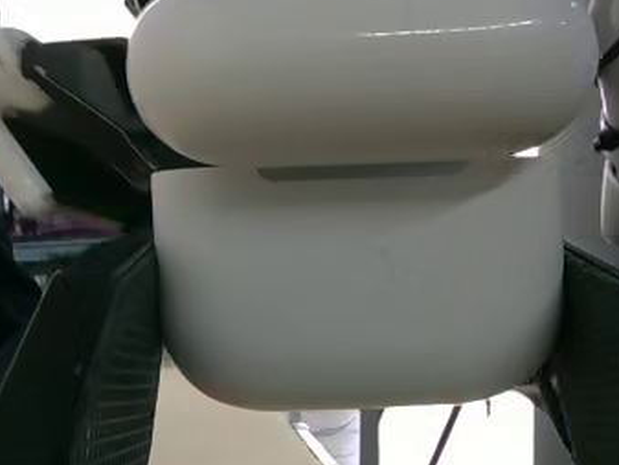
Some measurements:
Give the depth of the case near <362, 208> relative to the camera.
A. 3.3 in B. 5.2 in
A. 3.3 in
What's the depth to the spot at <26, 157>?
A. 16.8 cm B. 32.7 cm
A. 16.8 cm
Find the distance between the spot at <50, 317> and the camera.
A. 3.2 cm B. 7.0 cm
B. 7.0 cm
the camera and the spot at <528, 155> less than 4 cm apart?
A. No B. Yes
A. No
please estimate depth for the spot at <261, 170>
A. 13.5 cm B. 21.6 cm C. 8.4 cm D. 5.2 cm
C. 8.4 cm
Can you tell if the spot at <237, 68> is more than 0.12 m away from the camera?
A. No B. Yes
A. No
